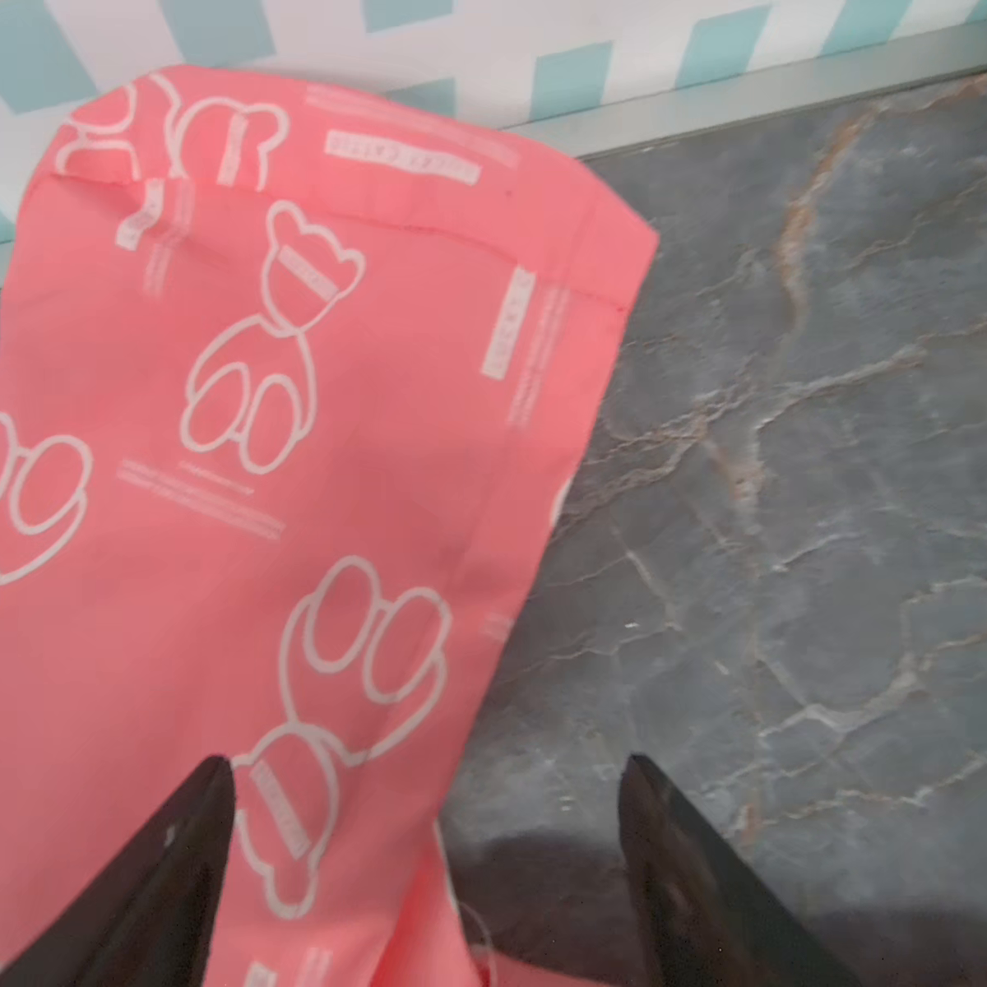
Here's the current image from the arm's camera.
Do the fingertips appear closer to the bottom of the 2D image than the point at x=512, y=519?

Yes.

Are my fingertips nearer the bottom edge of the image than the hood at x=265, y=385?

Yes.

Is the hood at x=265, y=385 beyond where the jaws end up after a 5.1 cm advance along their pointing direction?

Yes.

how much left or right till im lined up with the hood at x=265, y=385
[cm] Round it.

4 cm left.

